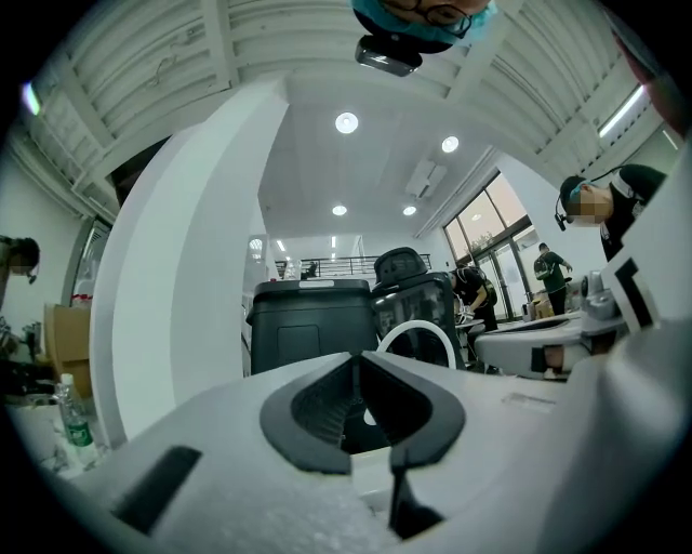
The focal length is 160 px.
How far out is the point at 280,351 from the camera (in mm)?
537

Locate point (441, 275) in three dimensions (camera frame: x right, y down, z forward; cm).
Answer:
(41.3, 0.0, 68.7)

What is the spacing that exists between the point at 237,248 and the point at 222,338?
0.238 m

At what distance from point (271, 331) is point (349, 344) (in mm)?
301

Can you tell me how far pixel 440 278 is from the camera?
26.79 inches

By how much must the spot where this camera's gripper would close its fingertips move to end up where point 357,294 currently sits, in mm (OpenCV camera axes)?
(21, 31, 593)

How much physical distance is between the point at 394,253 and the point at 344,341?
1.753ft

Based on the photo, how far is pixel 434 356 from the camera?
69.7cm

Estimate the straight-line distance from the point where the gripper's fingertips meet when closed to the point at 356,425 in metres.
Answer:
0.643

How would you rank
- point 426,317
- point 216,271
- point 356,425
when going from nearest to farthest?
point 216,271
point 356,425
point 426,317

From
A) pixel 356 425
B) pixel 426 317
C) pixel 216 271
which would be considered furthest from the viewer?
pixel 426 317

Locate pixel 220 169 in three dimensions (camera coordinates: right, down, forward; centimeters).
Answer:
(-30.4, -24.7, 28.1)

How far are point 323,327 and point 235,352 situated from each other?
1.065ft

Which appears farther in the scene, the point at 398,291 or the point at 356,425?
the point at 398,291

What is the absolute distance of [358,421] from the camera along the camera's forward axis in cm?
50.0

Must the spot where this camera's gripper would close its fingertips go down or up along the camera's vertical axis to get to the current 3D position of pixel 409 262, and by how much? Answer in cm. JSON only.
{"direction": "up", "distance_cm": 12.1}

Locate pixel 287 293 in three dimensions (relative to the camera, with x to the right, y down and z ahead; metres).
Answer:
(-0.243, 0.070, 0.599)

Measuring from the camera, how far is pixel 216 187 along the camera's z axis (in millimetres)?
281

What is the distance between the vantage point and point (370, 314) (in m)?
0.727

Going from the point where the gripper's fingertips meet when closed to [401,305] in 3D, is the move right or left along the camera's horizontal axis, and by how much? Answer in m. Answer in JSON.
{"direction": "right", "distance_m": 0.244}

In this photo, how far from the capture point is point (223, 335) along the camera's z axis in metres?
0.306

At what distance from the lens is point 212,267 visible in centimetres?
28.9

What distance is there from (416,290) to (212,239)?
0.773m

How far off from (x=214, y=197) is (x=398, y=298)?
796 millimetres

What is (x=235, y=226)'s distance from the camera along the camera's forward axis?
15.05 inches

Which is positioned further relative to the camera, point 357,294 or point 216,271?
point 357,294

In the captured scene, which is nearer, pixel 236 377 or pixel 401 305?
pixel 236 377
